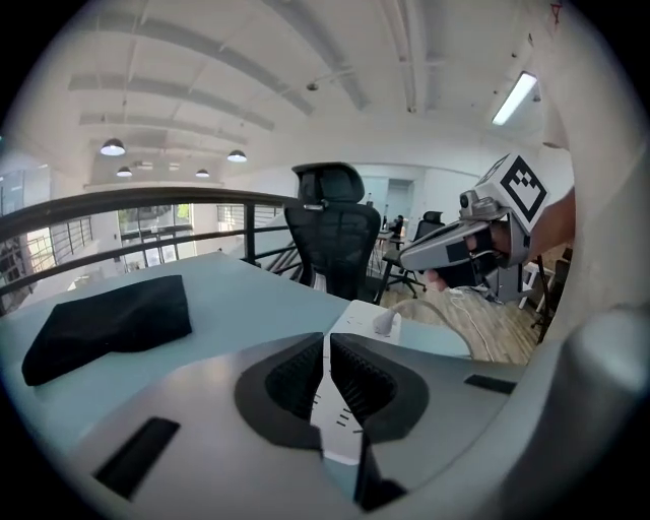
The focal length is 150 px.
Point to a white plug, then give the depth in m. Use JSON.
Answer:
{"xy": [386, 324], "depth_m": 0.190}

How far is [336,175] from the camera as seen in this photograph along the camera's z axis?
55.3cm

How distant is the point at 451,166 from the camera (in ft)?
7.63

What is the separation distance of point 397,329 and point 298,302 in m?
0.19

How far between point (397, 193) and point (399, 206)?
16.16 inches

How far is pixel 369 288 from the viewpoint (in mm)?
1079

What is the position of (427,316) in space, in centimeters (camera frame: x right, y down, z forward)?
(112.5, 67.5, 149.2)

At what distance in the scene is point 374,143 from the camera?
2897mm

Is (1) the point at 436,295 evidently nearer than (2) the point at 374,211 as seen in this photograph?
No

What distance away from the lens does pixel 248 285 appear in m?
0.33

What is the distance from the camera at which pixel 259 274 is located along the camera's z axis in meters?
0.40

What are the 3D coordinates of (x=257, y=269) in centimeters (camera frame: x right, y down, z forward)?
(-20.9, 3.8, 43.2)

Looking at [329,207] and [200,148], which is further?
[200,148]

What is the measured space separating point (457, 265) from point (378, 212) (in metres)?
0.44

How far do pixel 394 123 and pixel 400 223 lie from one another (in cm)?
257.9

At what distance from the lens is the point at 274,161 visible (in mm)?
4128

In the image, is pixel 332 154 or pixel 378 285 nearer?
pixel 378 285

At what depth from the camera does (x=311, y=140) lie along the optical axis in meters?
3.49

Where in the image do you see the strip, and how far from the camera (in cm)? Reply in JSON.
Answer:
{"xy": [350, 324], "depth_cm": 20.8}
